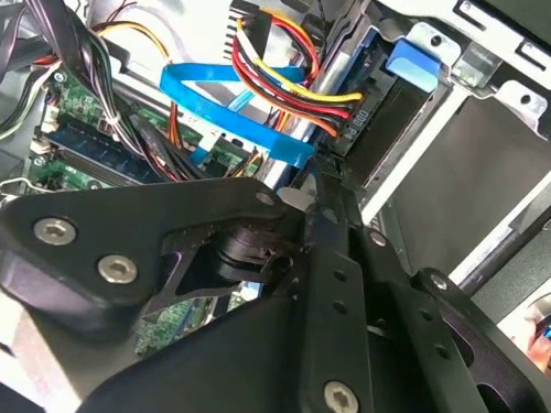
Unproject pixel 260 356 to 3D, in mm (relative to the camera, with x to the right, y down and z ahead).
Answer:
(-2, 25, 73)

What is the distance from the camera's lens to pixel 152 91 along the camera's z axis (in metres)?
0.310

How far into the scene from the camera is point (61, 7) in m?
0.177

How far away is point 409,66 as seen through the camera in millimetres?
133

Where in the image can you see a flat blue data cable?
(235, 113)

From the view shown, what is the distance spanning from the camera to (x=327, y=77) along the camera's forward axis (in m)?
0.154

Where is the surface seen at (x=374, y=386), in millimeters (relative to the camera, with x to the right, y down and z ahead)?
(18, 32, 77)

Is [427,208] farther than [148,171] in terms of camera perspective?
No

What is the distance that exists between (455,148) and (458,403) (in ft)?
0.696

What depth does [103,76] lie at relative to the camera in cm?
22.8

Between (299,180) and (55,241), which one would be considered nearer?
(55,241)

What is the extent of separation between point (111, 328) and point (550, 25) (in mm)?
128

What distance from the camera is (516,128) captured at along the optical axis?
196 millimetres

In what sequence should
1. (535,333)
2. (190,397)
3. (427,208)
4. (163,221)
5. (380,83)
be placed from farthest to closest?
(535,333) > (427,208) > (380,83) > (163,221) > (190,397)

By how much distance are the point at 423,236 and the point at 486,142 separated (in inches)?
2.41

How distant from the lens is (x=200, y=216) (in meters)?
0.094

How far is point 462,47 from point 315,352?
0.113m

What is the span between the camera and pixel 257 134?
16.7cm
